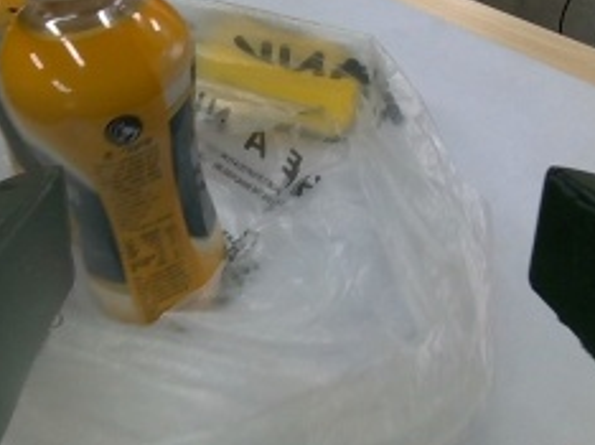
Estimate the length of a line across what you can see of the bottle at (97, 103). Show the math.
Real size: about 5.2 cm
Opposite edges: (11, 118), (192, 88)
Apparent size = sqrt((192 - 11)^2 + (118 - 88)^2) = 183 px
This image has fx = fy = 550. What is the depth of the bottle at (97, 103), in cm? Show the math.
Distance = focal length * real size / apparent size = 550 * 5.2 / 183 = 15.6 cm
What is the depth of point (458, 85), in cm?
33.7
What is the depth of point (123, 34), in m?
0.15
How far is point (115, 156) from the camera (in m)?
0.16
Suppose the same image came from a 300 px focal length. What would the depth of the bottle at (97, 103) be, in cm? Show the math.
Distance = focal length * real size / apparent size = 300 * 5.2 / 183 = 8.5 cm
